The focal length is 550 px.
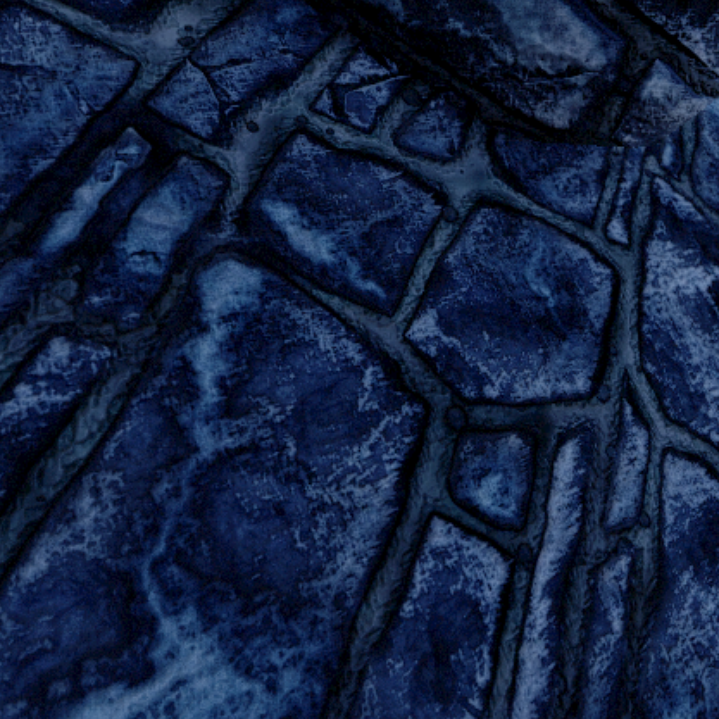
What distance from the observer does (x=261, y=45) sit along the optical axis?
142 centimetres

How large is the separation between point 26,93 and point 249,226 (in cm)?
53

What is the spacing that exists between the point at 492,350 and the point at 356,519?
545 mm

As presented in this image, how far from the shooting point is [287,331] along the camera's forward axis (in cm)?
123

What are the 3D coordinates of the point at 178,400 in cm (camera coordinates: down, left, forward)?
(7, 35, 111)

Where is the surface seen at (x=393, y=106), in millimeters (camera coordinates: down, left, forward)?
(-742, -102, 1527)

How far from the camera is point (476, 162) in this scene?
5.19 feet

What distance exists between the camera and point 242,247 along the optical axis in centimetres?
124

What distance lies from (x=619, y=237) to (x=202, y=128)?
1305mm

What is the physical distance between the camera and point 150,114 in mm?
1253

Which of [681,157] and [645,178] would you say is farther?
[681,157]

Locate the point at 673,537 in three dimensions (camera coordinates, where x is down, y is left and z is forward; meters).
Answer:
(0.45, -0.82, 1.45)

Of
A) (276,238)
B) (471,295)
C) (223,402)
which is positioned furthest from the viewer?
(471,295)

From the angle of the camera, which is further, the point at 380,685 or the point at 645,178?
the point at 645,178

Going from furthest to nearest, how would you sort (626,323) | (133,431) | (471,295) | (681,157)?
(681,157) → (626,323) → (471,295) → (133,431)

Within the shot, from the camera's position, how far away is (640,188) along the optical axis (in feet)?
6.00

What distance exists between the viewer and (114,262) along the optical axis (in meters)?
1.14

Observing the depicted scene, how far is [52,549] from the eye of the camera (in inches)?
38.8

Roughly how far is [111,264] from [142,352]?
0.20 meters

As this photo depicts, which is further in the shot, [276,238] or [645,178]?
[645,178]

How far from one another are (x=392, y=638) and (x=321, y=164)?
108 cm

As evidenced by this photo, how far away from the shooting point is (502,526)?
1.28 meters

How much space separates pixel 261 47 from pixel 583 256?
111cm
